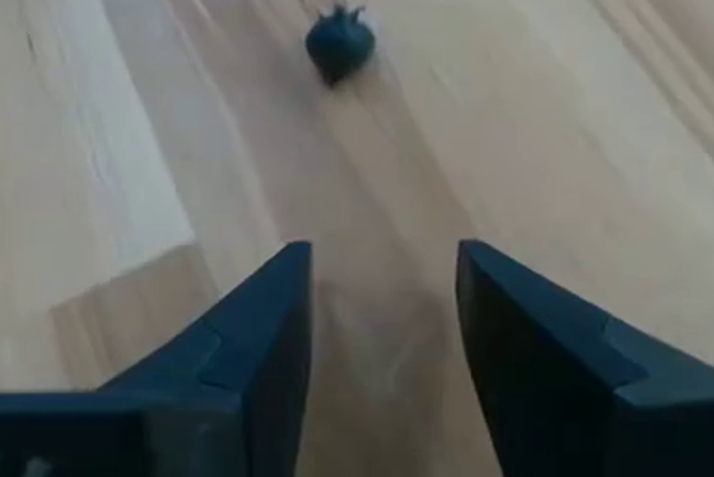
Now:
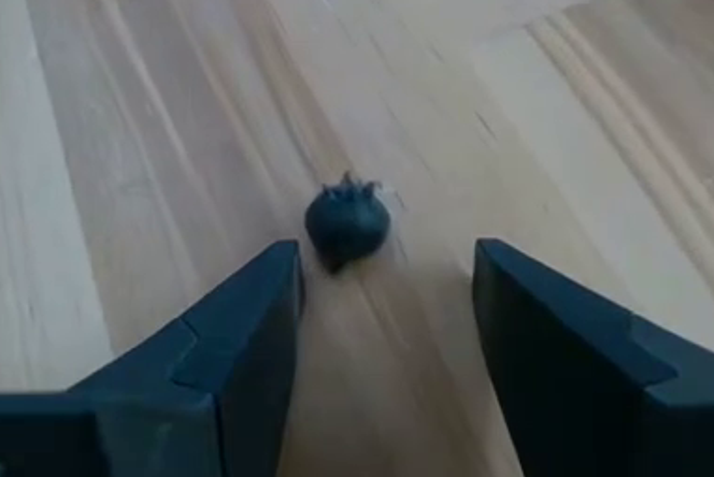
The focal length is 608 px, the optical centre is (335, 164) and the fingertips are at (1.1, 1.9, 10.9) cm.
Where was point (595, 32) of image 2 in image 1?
out of view
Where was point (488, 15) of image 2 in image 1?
out of view
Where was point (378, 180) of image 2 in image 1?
[362, 6]
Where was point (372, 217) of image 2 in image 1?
[358, 35]
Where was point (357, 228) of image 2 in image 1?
[345, 44]
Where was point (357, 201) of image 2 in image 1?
[344, 20]
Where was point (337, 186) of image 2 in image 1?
[328, 15]
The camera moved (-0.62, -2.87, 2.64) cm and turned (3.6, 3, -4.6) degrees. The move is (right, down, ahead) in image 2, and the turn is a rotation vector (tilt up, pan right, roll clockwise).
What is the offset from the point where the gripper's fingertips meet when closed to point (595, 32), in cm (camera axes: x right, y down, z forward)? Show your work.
Same point in image 1: out of view, so can't triangulate
Estimated depth ≈ 14.1 cm
Right of the camera = (x - centre x) · depth / focal length = (595 - 335) · 14.1 / 608 = 6.0 cm
Down from the camera = (y - centre y) · depth / focal length = (32 - 164) · 14.1 / 608 = -3.1 cm
From the fingertips = (right, down, depth) - fingertips = (6.0, -3.1, 14.1) - (1.1, 1.9, 10.9) = (4.9, -5.0, 3.2) cm
If I closed now, would that point be between the fingertips? no
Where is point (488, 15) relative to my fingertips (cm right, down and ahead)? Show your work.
Same point in image 1: out of view, so can't triangulate
Estimated depth ≈ 14.3 cm
Right of the camera = (x - centre x) · depth / focal length = (488 - 335) · 14.3 / 608 = 3.6 cm
Down from the camera = (y - centre y) · depth / focal length = (15 - 164) · 14.3 / 608 = -3.5 cm
From the fingertips = (right, down, depth) - fingertips = (3.6, -3.5, 14.3) - (1.1, 1.9, 10.9) = (2.5, -5.4, 3.4) cm
If I closed now, would that point be between the fingertips? no
